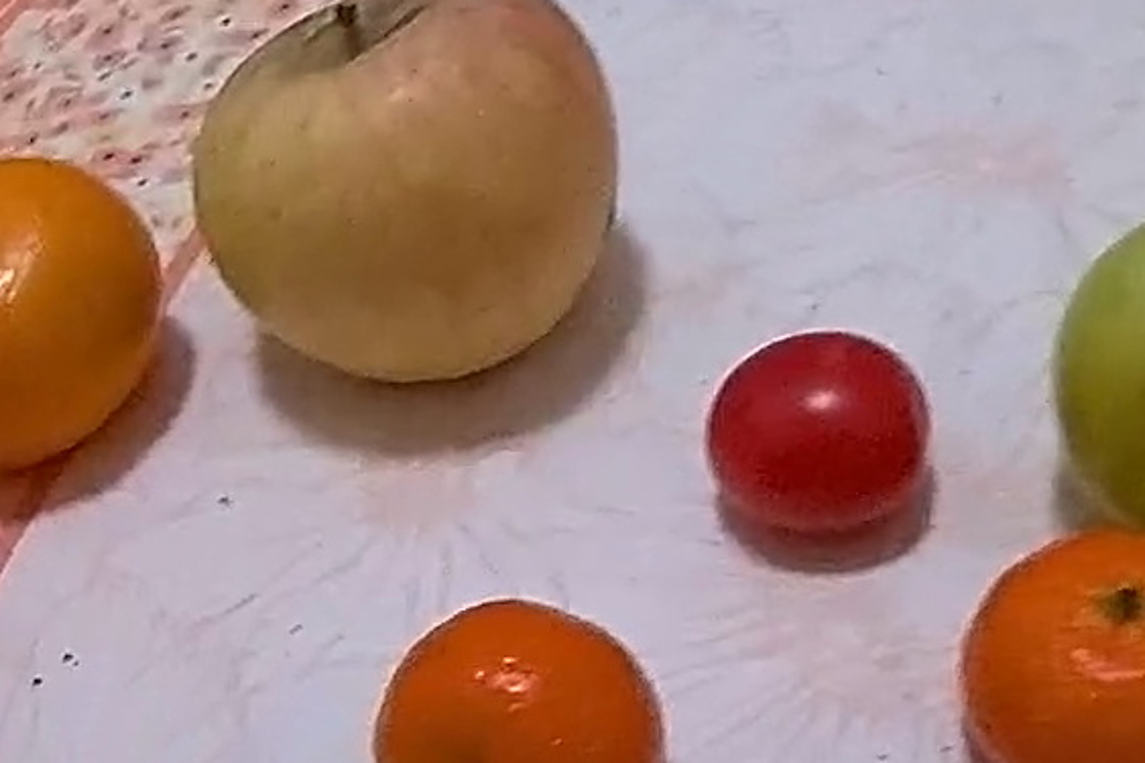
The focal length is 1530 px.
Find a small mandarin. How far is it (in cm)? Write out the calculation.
Position in the image: (519, 745)
Edges: (373, 750), (664, 750)
Apparent span = 664 - 373 = 291 px
Real span ≈ 3.7 cm
Distance = focal length * real span / apparent span = 1530 * 3.7 / 291 = 19.5 cm
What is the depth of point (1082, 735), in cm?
18.0
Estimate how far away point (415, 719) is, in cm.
18.8
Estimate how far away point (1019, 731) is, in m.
0.185
